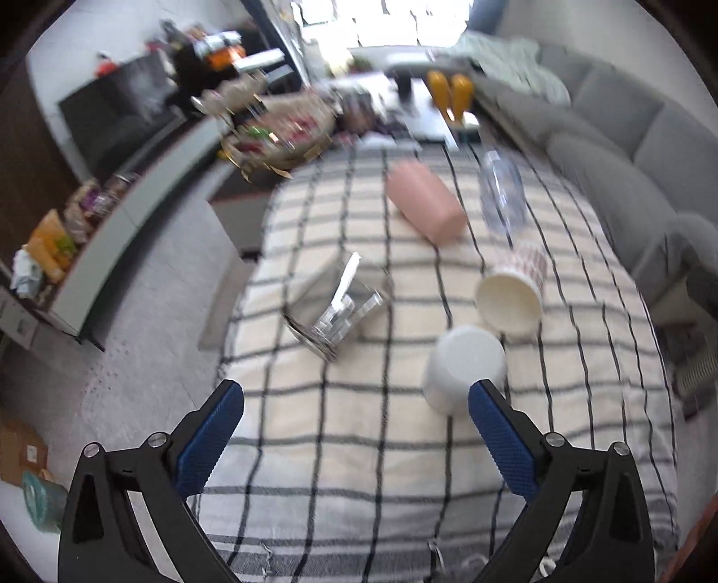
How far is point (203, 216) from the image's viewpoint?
1320 millimetres

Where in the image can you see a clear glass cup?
(332, 304)

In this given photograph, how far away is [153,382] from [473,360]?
106.8cm

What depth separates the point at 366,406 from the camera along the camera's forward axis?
23.6cm

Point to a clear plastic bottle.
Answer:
[501,192]

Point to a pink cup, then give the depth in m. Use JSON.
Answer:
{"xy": [424, 201], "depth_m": 0.304}

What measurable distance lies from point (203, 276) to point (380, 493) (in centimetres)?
112.2

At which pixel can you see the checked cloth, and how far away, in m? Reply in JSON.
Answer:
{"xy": [359, 426], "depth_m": 0.226}

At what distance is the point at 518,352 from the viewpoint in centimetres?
24.2

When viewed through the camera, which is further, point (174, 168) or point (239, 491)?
point (174, 168)

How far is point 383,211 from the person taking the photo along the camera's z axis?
0.377 meters

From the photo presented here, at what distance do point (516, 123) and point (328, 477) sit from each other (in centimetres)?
159.8

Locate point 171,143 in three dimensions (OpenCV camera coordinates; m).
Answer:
(-1.207, -1.056, 1.273)

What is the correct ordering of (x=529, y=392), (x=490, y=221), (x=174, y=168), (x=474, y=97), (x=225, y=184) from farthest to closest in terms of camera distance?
(x=474, y=97), (x=174, y=168), (x=225, y=184), (x=490, y=221), (x=529, y=392)

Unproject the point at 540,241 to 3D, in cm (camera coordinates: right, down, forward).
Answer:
(26.0, -9.0, 31.9)

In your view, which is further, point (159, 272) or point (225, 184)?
point (159, 272)

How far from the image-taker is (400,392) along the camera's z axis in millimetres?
240

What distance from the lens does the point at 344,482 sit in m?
0.198

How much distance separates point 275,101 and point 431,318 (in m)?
0.797

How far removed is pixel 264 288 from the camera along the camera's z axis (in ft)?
1.065

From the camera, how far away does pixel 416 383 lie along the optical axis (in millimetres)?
242

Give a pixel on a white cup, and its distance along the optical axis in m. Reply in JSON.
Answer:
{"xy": [465, 366], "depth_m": 0.175}

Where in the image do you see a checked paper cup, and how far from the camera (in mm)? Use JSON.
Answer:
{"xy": [512, 293], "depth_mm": 224}
